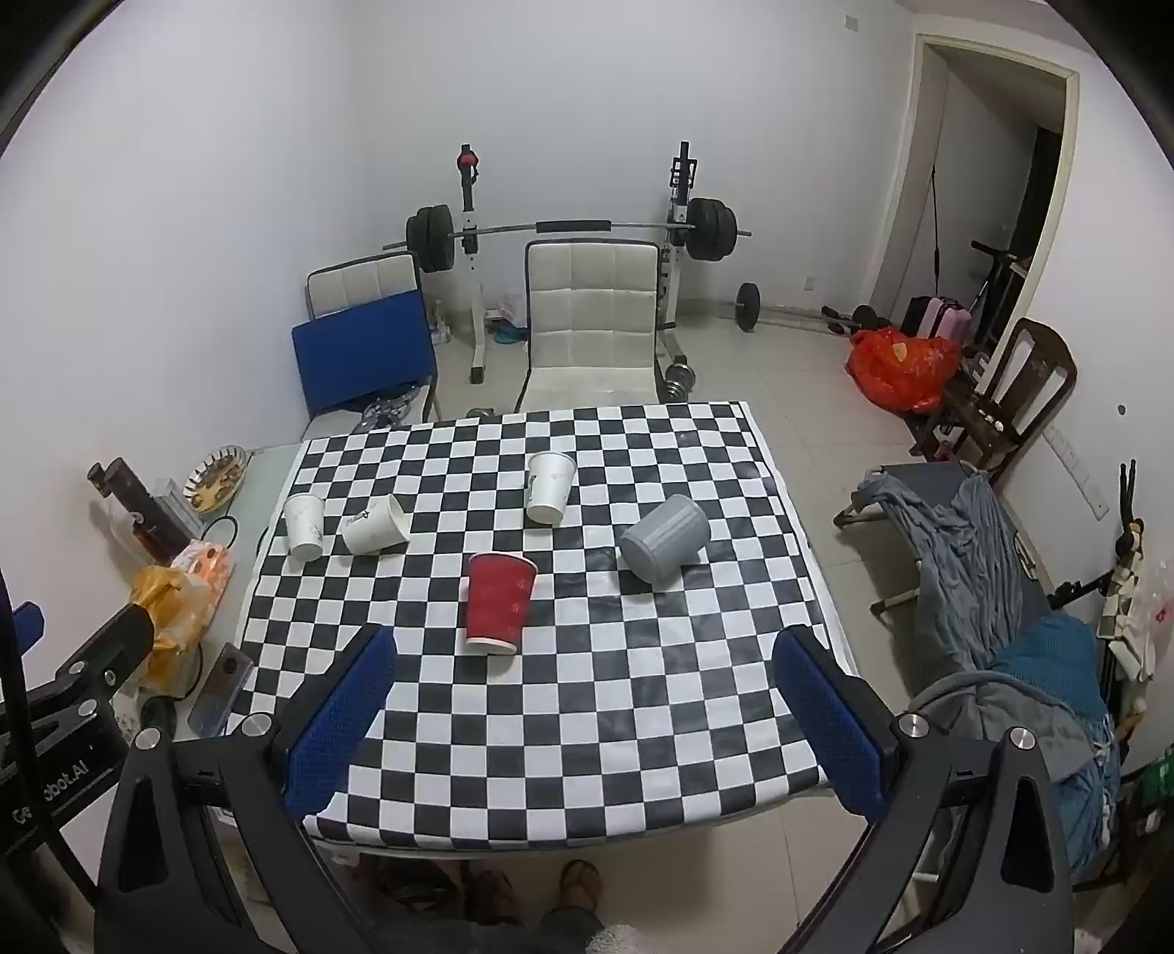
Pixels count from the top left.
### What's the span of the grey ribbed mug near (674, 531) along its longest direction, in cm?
Approximately 12.5 cm.

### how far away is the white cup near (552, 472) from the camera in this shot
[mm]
About 677 mm.

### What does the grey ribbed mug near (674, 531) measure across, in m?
The grey ribbed mug near (674, 531): about 0.081 m.

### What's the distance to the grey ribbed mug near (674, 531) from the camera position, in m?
Maybe 0.594 m.

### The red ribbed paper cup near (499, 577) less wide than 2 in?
No

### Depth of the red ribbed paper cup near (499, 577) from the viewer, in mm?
It's 545 mm away.

